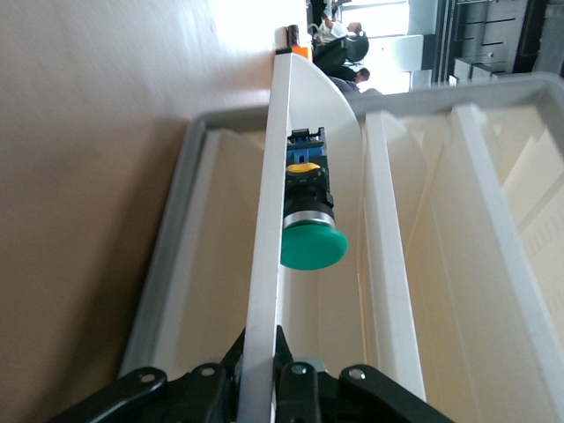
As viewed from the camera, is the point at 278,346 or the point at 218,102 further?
the point at 218,102

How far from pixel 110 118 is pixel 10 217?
0.08 m

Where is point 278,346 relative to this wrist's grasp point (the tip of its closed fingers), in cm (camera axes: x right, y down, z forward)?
(0.8, -1.0, -2.8)

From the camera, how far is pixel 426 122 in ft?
0.91

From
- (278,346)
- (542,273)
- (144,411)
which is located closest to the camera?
(144,411)

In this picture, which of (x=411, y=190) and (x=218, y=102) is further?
(x=218, y=102)

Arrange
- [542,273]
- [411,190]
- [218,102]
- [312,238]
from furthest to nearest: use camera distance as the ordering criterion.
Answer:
[218,102] → [411,190] → [542,273] → [312,238]

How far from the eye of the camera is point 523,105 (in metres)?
0.26

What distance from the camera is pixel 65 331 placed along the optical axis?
6.22 inches

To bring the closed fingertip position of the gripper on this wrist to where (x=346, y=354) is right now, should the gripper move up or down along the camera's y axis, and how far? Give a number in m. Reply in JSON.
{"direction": "down", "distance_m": 0.062}

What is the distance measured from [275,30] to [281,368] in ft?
2.36

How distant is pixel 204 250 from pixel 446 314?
0.640 ft

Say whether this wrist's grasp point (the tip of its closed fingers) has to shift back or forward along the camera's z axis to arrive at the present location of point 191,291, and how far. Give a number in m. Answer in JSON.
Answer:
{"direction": "forward", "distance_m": 0.062}

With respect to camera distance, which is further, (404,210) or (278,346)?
(404,210)

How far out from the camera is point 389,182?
23.0 centimetres

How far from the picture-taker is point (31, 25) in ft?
0.47

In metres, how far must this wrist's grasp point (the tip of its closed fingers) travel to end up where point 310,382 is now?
0.06

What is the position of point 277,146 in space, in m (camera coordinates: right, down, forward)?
(-0.004, -0.036, 0.181)

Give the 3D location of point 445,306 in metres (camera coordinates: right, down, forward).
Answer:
(0.129, 0.073, 0.272)

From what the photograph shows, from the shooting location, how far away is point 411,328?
6.90 inches

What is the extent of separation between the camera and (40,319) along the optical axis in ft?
0.47

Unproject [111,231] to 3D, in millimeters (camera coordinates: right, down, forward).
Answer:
(-97, 9, 191)

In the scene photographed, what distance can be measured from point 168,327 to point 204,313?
32mm

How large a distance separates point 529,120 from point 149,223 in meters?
0.30

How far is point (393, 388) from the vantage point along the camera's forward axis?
4.11 inches

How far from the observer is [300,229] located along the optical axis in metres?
0.16
